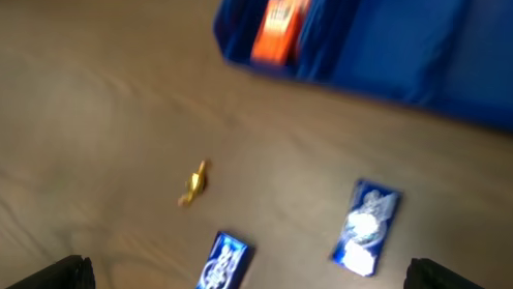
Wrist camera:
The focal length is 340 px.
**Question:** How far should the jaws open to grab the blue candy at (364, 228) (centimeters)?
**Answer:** 3.6 centimeters.

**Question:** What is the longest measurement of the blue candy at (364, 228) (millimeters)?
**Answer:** 76 millimeters.

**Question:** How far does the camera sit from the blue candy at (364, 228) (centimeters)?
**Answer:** 28.4 centimeters.

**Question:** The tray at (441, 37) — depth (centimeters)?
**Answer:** 31.0 centimeters.

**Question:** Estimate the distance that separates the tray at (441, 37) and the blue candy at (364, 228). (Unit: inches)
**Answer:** 7.4 inches.

